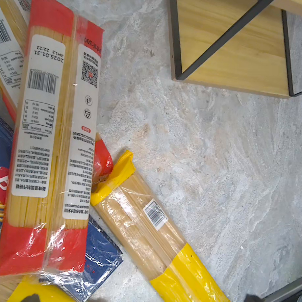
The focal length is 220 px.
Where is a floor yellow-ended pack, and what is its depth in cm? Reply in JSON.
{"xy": [160, 244], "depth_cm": 31.6}
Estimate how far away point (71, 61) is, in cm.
25.3
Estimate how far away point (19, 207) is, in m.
0.219
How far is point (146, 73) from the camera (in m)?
0.352
